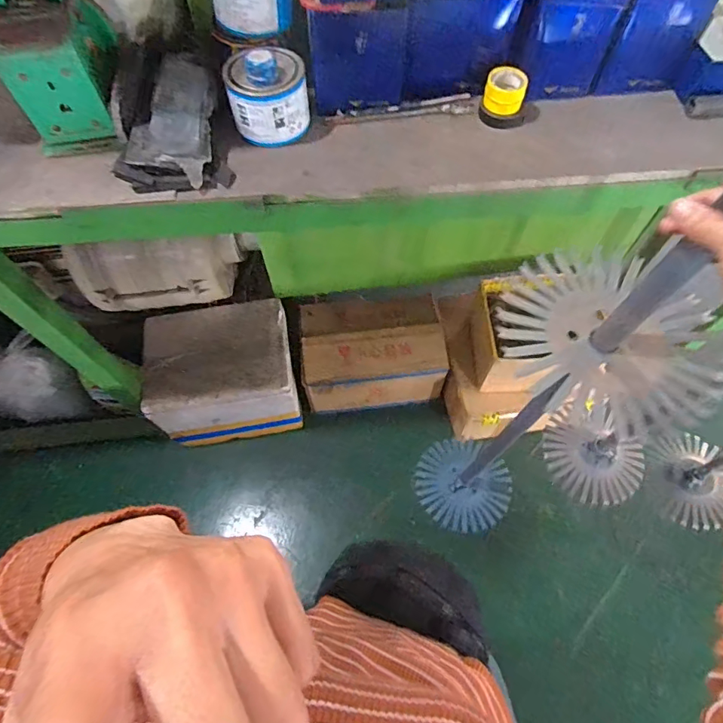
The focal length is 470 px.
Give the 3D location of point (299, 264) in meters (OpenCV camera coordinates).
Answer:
(-0.173, -0.272, 1.329)

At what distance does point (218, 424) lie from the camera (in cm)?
144.8

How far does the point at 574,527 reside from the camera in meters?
1.41

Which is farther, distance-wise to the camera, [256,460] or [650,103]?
[256,460]

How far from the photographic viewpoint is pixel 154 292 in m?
1.26

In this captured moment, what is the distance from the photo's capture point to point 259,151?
2.211ft

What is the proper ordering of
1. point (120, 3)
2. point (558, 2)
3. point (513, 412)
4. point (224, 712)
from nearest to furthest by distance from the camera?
1. point (224, 712)
2. point (558, 2)
3. point (120, 3)
4. point (513, 412)

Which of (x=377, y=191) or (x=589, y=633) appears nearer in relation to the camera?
(x=377, y=191)

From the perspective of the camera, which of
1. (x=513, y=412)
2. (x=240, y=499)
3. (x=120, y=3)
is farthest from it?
(x=240, y=499)

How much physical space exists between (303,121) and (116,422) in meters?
1.23

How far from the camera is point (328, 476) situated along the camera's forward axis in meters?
1.50

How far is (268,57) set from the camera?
59.8cm

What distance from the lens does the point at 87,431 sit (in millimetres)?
1522

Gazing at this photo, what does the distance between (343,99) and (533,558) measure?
134.2 cm

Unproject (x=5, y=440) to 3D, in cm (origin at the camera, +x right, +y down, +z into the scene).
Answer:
(-108.3, 24.0, 146.9)

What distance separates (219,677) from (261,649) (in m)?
0.02

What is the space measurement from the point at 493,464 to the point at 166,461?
3.495 feet

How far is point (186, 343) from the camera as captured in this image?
135.4 centimetres

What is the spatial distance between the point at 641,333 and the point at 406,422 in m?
1.06

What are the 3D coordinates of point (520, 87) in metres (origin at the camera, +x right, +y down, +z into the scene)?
(0.226, -0.389, 0.660)

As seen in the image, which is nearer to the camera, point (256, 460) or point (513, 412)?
point (513, 412)

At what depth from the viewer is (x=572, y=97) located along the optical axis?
0.73 meters

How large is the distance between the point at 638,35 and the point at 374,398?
3.454 feet
